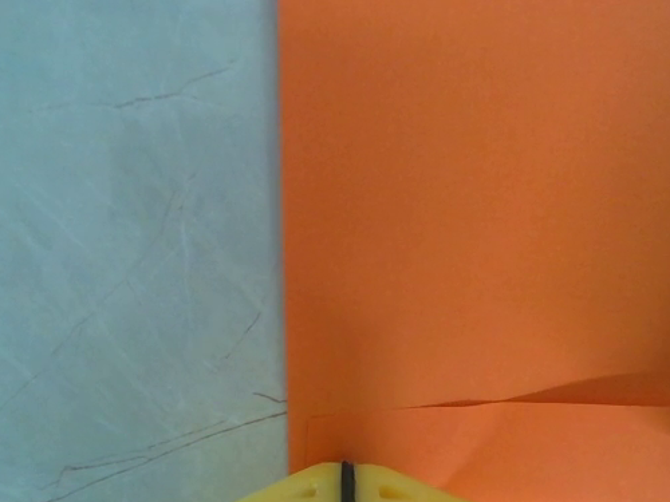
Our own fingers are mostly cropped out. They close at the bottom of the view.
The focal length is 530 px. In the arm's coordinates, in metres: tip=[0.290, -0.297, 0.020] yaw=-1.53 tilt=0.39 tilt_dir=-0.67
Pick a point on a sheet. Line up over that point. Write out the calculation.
Sheet: at (500, 214)
Spot straight below the gripper: (346, 489)
Gap right in the image ~ 0.028 m
Gap up in the image ~ 0.049 m
Image right, in the arm's axes = (cos(yaw), sin(yaw)) = (cos(-1.53), sin(-1.53)) = (0.041, -0.999)
Image up, in the arm's axes = (-sin(yaw), cos(yaw)) = (0.999, 0.041)
Move = gap right * image right + gap up * image up = 0.028 * (0.041, -0.999) + 0.049 * (0.999, 0.041) = (0.050, -0.026) m
Target = tip + move = (0.290, -0.297) + (0.050, -0.026) = (0.340, -0.323) m
Length of the move = sqrt(0.050**2 + (-0.026)**2) = 0.056 m
Lined up before the move (within 0.02 m)? 0.056 >= 0.02, so no
